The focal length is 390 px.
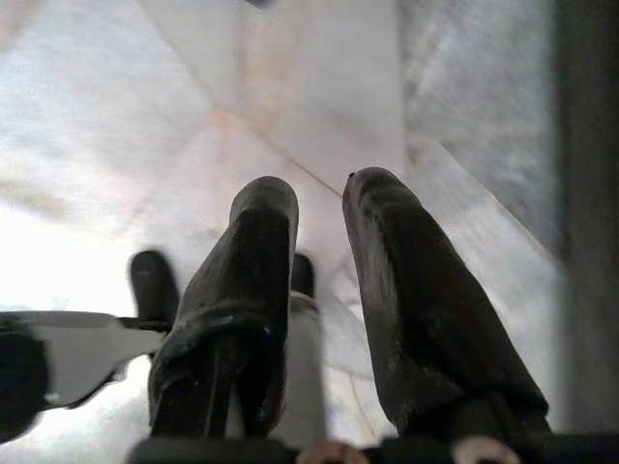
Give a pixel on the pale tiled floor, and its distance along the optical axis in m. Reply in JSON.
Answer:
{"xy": [289, 86], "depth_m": 0.652}

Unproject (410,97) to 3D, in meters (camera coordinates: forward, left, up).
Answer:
(0.659, -0.173, 0.223)

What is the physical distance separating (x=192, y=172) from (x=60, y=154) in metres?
0.225

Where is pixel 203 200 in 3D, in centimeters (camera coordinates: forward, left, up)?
(65.9, 17.4, 4.9)

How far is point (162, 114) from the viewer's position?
654 millimetres

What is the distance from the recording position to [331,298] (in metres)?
0.658

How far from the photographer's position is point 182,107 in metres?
0.653

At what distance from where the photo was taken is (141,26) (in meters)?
0.655

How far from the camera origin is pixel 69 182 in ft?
2.168

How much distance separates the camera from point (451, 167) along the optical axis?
666 mm

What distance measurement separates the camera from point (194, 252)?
66.4 centimetres

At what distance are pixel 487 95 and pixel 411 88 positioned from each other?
13.2 centimetres

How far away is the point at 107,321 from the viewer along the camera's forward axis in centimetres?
42.1

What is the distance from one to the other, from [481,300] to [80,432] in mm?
806

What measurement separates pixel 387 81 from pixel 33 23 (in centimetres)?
60.2
